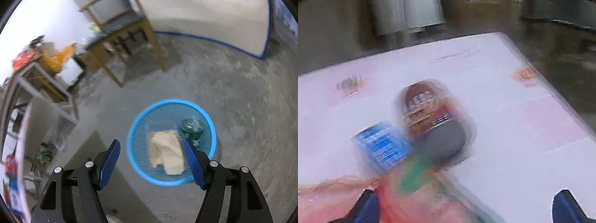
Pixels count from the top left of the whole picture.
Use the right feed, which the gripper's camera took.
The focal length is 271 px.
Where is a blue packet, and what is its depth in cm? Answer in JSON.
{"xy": [381, 145], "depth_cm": 28.6}
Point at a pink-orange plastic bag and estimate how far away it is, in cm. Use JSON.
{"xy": [322, 195], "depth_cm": 28.6}
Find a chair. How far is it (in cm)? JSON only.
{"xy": [590, 6], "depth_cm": 98.8}
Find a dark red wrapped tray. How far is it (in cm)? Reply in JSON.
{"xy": [430, 121], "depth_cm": 29.6}
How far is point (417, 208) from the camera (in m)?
0.221
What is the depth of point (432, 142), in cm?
30.0
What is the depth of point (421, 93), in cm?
32.6
